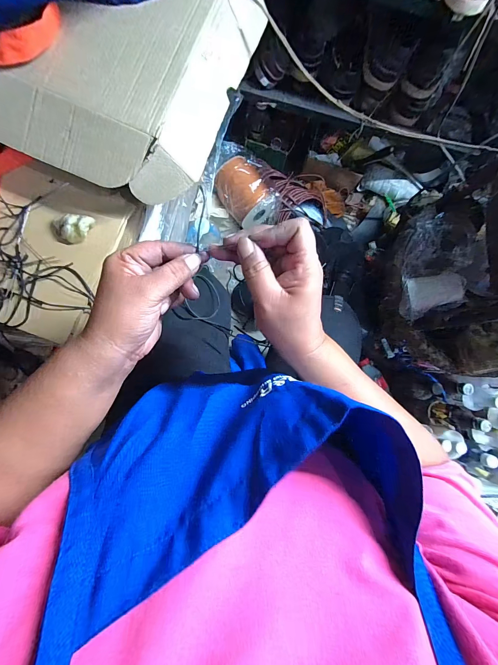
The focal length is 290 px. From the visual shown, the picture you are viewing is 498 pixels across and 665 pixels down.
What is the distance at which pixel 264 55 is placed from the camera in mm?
566

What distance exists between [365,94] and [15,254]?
2.385 feet

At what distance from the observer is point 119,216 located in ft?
1.257

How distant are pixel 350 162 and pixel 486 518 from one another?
0.899m

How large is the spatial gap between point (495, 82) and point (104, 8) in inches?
34.72

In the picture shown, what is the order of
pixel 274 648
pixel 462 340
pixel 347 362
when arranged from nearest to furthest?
pixel 274 648
pixel 347 362
pixel 462 340

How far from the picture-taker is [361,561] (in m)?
0.171

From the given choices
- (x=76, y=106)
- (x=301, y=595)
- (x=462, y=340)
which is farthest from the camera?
(x=462, y=340)

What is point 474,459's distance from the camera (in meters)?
0.761

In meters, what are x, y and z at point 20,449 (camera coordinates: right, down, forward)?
(-0.176, 0.090, 0.220)

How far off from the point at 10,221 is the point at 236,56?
353 mm

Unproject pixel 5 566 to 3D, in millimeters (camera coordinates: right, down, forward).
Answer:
(-126, 120, 148)

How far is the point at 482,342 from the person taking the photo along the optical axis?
0.556 m

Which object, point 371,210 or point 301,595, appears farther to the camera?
point 371,210

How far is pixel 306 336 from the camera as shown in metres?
0.248

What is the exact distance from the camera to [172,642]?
0.133m

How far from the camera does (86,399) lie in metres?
0.240

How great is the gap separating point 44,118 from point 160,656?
46.2cm

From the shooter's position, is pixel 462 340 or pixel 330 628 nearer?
pixel 330 628

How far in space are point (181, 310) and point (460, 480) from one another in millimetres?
377

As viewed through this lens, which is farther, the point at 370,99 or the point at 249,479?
the point at 370,99

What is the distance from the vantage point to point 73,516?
17.6 cm

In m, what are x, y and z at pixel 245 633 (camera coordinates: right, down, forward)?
(-0.002, 0.147, 0.140)
